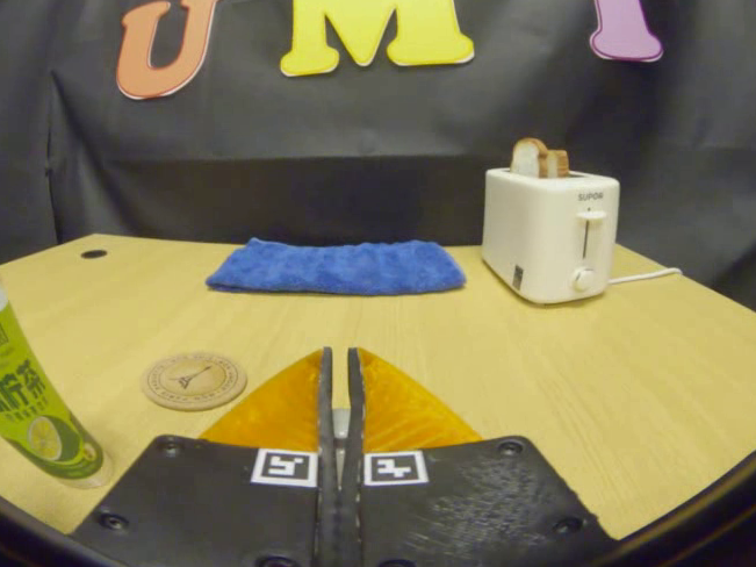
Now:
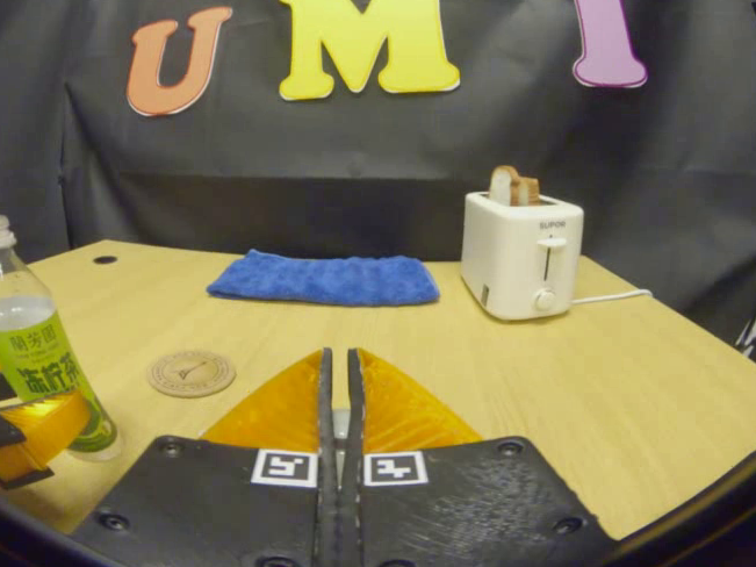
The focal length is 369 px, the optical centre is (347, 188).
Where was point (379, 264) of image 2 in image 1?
[394, 249]
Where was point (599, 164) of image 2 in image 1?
[618, 140]
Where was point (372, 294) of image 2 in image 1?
[391, 281]
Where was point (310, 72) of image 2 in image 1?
[314, 46]
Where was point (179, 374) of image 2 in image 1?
[179, 382]
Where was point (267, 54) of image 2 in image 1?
[267, 29]
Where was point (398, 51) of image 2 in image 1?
[408, 23]
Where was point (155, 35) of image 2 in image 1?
[146, 16]
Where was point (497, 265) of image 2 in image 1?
[532, 243]
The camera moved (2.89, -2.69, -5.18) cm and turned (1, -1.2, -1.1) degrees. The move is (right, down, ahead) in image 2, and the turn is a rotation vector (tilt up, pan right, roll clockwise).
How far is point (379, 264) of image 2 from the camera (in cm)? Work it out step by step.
In image 1: (394, 249)
Lens distortion: too large to triangulate
Estimated depth ≈ 62.9 cm
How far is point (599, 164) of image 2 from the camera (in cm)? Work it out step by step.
In image 1: (618, 140)
Lens distortion: too large to triangulate
Estimated depth ≈ 54.8 cm
